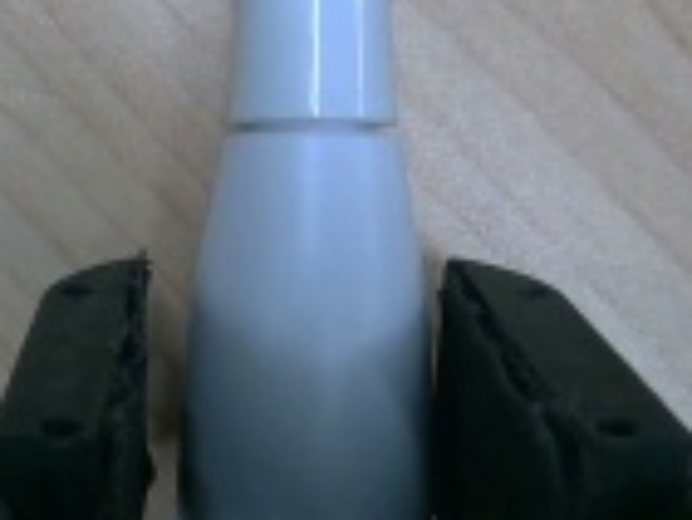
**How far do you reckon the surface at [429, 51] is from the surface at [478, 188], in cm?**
1.5 cm.

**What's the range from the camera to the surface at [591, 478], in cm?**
7.0 cm.

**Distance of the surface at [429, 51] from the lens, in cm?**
11.3 cm.

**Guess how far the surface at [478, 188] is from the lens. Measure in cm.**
11.5 cm.

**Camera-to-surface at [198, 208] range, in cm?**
11.1 cm.

